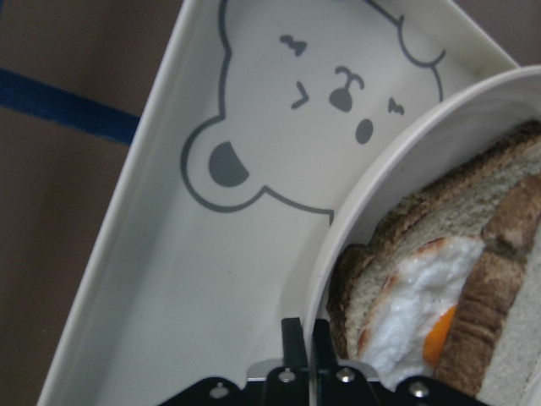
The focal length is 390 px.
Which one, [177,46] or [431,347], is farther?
[431,347]

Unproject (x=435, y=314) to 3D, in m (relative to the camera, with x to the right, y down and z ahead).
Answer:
(0.074, 0.050, 0.179)

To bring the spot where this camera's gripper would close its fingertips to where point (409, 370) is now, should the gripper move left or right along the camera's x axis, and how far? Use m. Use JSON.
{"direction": "right", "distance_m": 0.050}

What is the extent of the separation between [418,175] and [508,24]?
0.332ft

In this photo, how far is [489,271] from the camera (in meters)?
0.175

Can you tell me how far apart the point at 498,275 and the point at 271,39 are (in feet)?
0.456

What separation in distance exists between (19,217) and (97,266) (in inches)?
1.14

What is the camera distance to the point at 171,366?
0.525 ft

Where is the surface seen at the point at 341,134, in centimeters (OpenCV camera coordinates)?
(3.0, -3.0, 16.9)

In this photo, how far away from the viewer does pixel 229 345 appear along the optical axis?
170 mm

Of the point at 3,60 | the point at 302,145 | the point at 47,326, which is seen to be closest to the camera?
the point at 3,60

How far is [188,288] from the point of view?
0.508ft

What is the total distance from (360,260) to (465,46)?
0.377 ft

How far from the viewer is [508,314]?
0.571 feet

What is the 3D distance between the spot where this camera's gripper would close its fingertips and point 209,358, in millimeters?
41

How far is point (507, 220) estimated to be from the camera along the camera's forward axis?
0.569ft

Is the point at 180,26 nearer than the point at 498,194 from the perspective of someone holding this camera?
Yes

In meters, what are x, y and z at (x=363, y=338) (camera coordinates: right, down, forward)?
(0.039, 0.057, 0.168)

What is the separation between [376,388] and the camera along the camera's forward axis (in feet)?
0.371

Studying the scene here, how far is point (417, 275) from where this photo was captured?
0.565 ft

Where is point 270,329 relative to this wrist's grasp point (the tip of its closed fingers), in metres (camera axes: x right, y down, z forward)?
(-0.014, -0.001, 0.018)

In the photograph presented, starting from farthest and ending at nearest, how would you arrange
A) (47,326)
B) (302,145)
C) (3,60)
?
1. (302,145)
2. (47,326)
3. (3,60)

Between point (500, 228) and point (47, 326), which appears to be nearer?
point (47, 326)

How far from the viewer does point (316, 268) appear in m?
0.159

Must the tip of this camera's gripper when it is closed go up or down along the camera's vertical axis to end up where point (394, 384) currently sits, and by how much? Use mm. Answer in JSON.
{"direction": "down", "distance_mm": 24}

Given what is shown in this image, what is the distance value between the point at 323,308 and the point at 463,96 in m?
0.105

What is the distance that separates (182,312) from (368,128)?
0.112m
